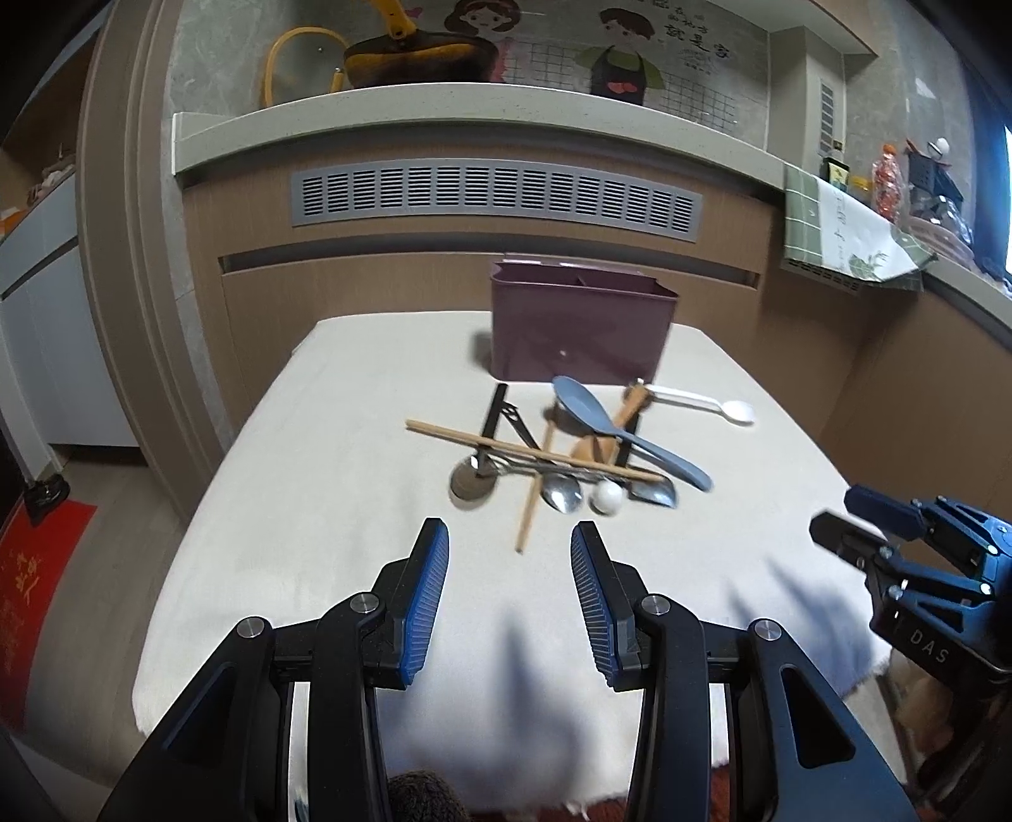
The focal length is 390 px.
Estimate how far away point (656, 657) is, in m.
0.062
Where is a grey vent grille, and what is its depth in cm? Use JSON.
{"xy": [416, 186], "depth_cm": 42.4}
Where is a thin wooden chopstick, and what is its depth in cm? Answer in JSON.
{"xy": [416, 426], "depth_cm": 31.4}
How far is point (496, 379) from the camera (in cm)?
39.1
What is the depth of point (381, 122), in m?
0.351
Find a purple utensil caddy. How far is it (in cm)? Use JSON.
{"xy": [595, 326], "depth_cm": 35.5}
